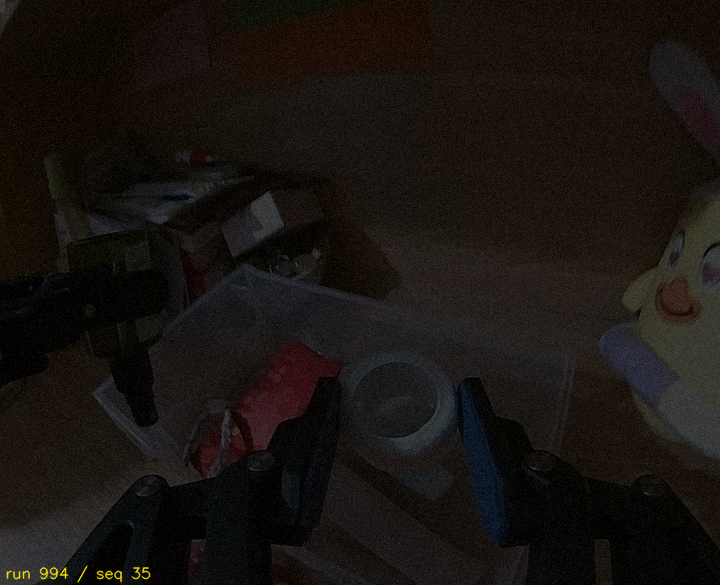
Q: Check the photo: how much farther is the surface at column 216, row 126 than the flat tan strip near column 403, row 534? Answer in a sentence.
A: Compared with the flat tan strip near column 403, row 534, the surface at column 216, row 126 is farther from the lens by 7.8 in.
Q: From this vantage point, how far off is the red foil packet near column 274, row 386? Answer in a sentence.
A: The camera's distance to the red foil packet near column 274, row 386 comes out to 10.4 in.
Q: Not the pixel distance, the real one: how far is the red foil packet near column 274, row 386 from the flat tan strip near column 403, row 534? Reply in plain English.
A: Straight-line distance, the red foil packet near column 274, row 386 to the flat tan strip near column 403, row 534: 5.4 in.
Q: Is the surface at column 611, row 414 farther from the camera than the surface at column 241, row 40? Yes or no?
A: no
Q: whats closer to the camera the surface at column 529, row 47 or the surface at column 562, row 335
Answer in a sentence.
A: Looking at the surface at column 529, row 47 and the surface at column 562, row 335, the camera sits closer to the surface at column 529, row 47.
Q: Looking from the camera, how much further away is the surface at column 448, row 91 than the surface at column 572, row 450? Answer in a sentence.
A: From the viewpoint, the surface at column 448, row 91 is farther than the surface at column 572, row 450 by approximately 2.1 in.
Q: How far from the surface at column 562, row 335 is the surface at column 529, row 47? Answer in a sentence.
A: The 3D distance between the surface at column 529, row 47 and the surface at column 562, row 335 comes to 9.7 in.
